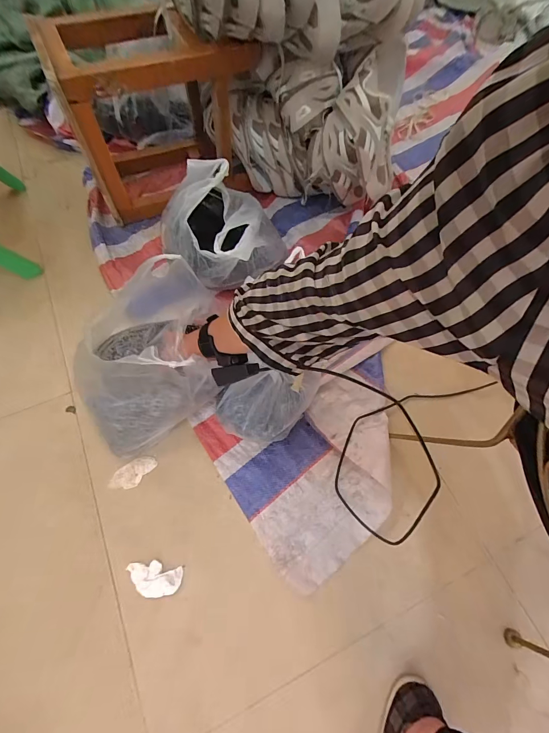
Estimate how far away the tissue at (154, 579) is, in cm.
53.7
